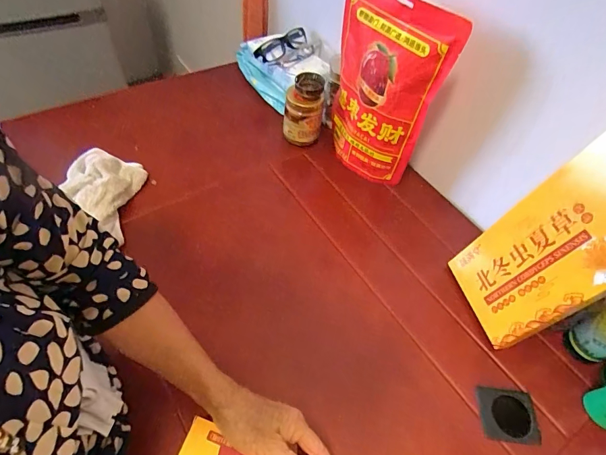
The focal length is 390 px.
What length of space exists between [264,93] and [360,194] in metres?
0.292

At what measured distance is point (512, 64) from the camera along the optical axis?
0.478 metres

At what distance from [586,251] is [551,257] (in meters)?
0.037

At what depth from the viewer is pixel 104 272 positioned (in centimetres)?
34.4

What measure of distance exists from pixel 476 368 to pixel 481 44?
405 millimetres

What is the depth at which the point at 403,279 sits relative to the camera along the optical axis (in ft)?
1.846

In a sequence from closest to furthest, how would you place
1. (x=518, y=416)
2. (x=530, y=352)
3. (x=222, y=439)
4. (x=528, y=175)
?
(x=222, y=439)
(x=518, y=416)
(x=530, y=352)
(x=528, y=175)

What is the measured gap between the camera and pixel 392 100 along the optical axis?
556mm

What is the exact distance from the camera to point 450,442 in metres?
0.432

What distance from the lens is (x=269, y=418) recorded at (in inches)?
14.44

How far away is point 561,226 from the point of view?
43.9 centimetres

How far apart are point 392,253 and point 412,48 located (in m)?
0.287

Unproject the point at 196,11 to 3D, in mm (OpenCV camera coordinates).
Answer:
(-375, -763, 1362)

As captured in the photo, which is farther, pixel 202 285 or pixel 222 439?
pixel 202 285

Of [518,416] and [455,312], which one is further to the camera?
[455,312]

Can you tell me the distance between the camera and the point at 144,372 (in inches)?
17.18

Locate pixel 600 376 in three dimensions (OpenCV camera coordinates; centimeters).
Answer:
(37.6, 18.8, 48.9)

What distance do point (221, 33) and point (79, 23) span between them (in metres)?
0.473

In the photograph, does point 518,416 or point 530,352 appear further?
point 530,352

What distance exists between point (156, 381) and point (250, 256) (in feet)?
0.668

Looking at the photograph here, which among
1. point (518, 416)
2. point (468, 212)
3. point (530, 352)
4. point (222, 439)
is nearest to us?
point (222, 439)

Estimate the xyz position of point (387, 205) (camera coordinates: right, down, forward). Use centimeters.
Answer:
(14.0, -3.6, 63.8)

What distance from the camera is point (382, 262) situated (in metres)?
0.575
